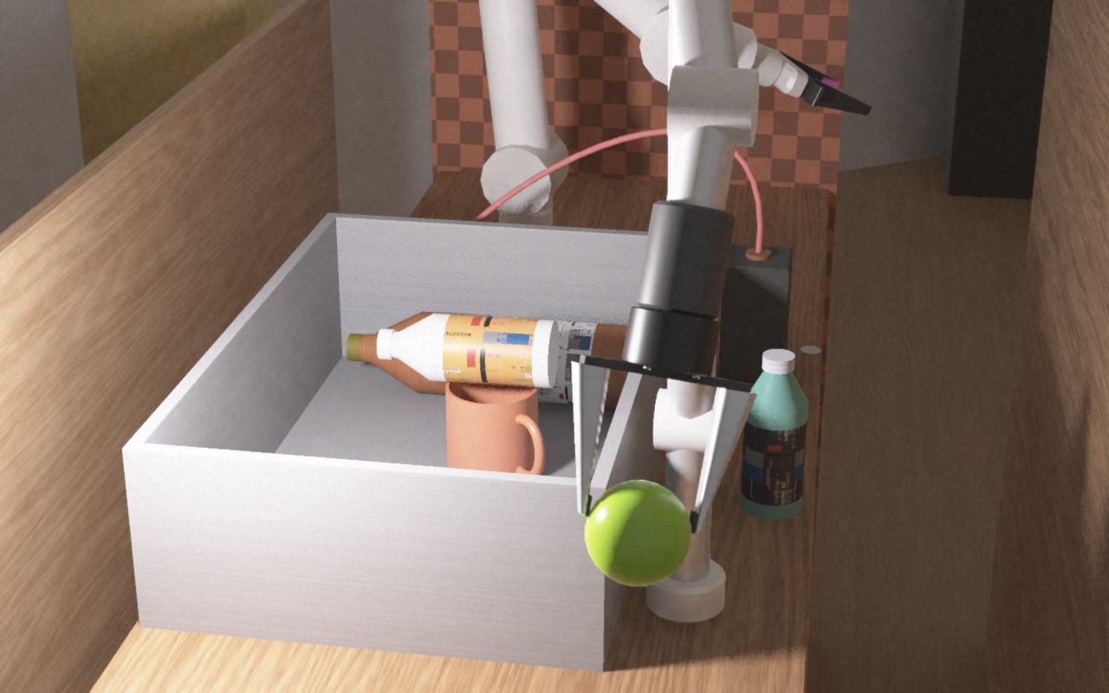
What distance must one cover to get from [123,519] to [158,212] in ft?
1.109

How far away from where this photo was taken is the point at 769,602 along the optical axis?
164.0cm

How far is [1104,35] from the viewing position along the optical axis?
206.9 cm

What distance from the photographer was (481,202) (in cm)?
263.9

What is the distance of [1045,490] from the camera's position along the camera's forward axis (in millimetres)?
2337

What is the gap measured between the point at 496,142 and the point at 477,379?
57.5 cm

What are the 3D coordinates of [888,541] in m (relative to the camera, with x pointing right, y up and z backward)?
(0.584, -0.342, -3.278)

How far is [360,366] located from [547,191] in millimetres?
343

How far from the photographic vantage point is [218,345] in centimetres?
173.3

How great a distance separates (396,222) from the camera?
2.054 m

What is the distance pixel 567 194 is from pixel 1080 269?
799mm

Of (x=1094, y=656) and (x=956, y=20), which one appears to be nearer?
(x=1094, y=656)

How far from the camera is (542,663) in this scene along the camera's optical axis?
5.069 feet

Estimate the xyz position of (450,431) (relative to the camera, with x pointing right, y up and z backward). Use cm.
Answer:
(-10.1, -8.3, -181.4)

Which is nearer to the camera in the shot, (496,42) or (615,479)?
(615,479)

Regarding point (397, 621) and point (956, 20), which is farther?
point (956, 20)

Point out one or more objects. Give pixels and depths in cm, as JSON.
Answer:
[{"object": "mug", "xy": [494, 428], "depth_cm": 178.5}]

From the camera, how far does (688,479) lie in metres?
1.565
